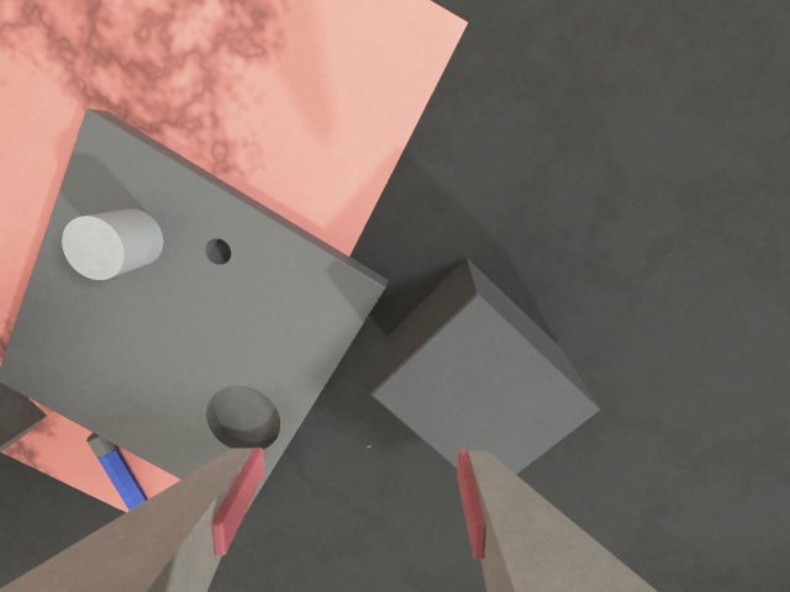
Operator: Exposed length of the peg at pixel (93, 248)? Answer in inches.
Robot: 1.0
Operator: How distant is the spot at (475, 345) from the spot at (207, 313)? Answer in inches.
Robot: 5.0
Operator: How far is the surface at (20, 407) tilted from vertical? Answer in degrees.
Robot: 0
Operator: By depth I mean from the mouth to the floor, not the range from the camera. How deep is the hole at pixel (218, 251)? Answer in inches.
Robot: 0.4
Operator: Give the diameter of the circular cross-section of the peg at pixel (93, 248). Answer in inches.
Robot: 1.0
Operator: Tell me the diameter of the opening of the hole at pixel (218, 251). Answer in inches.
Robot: 0.5
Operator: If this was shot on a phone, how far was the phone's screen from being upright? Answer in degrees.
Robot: 72
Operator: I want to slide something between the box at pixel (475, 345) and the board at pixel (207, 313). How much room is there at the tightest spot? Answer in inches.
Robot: 0.5
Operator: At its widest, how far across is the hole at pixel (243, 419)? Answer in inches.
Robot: 1.5
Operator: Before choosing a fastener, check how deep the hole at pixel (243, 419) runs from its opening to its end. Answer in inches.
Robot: 0.4
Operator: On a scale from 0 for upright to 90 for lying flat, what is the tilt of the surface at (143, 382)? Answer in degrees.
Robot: 90
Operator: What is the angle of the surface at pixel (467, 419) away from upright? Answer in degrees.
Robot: 90
